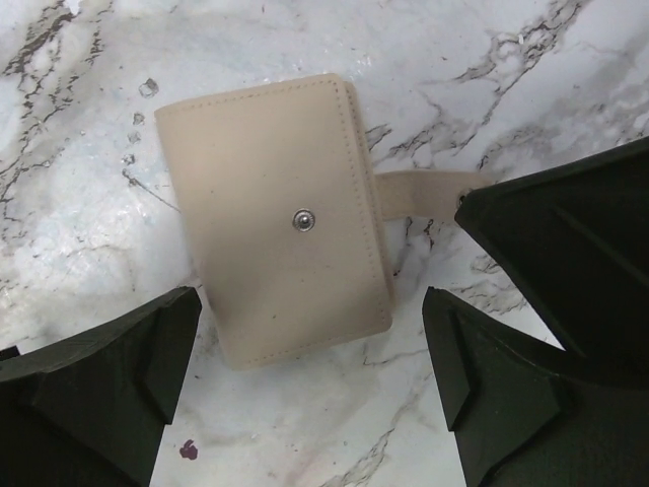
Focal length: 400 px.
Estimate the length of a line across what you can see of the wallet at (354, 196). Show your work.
Actual size ≈ 11.7 cm
Endpoints: (188, 242), (448, 171)
Size in pixels = √((448 − 188)² + (242 − 171)²) = 270 px
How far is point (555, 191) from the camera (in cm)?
11.2
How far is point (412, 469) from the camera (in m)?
0.207
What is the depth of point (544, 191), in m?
0.115
